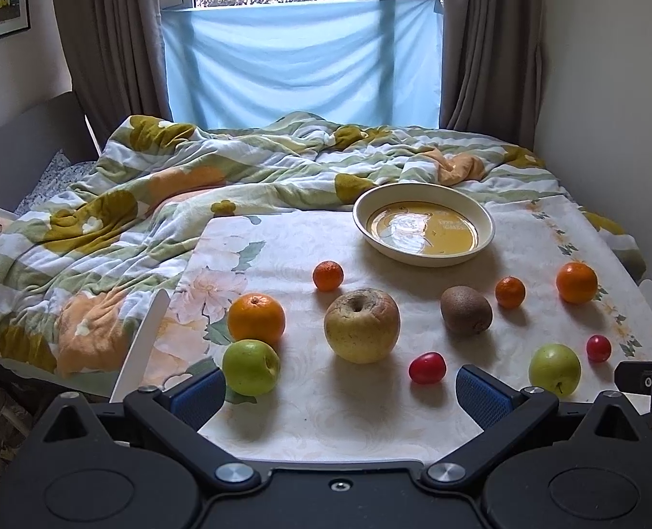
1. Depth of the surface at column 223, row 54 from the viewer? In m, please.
1.417 meters.
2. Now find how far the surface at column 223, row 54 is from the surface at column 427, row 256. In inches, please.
59.9 inches.
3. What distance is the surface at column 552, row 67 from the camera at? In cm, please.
109.7 centimeters.
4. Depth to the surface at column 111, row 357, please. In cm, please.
63.4 centimeters.
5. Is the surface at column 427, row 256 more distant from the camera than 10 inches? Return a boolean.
True
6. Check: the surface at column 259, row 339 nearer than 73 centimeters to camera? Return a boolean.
True
